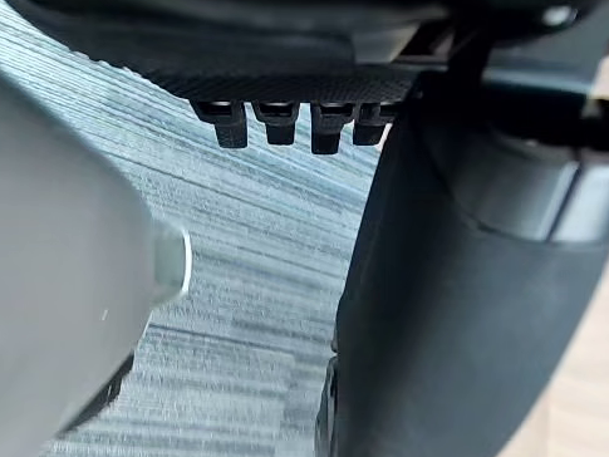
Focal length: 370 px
Question: Is the spot at pixel x=437, y=443 more in the foreground than the spot at pixel x=91, y=91? Format: JSON
Answer: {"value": true}

Question: Is the spot at pixel x=378, y=451 more in the foreground than the spot at pixel x=118, y=217? Format: JSON
Answer: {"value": true}

Question: Report the depth value at the spot at pixel x=391, y=15. Give it in m. Roughly is fine. Format: JSON
Answer: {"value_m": 0.05}

Question: Report the depth value at the spot at pixel x=471, y=352. Give it in m. Roughly is fine. Format: JSON
Answer: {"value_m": 0.06}

Question: How far from the camera would you say the spot at pixel x=397, y=335 is? Give it in m. Roughly is fine. Format: JSON
Answer: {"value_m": 0.06}

Question: Straight-line distance, the spot at pixel x=397, y=335 to the spot at pixel x=91, y=91? Give it in m. Roughly is fine. Format: JSON
Answer: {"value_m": 0.49}

Question: If I drew a straight line from the spot at pixel x=391, y=15 to the spot at pixel x=118, y=217, how long would it be? Give it in m. Roughly is fine. Format: JSON
Answer: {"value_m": 0.09}

